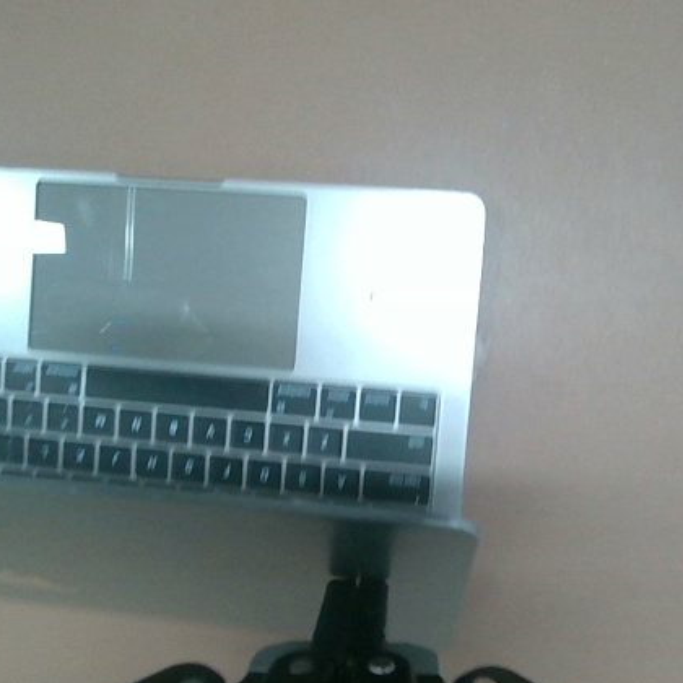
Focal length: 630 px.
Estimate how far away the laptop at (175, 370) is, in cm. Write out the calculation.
True size ~ 19.4 cm
Opposite edges: (163, 609), (186, 182)
Apparent size = sqrt((186 - 163)**2 + (609 - 182)**2) = 428 px
Distance from the camera = focal length * true size / apparent size = 630 * 19.4 / 428 = 28.6 cm
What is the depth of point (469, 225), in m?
0.290
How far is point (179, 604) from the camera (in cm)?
25.6
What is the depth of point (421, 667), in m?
0.159
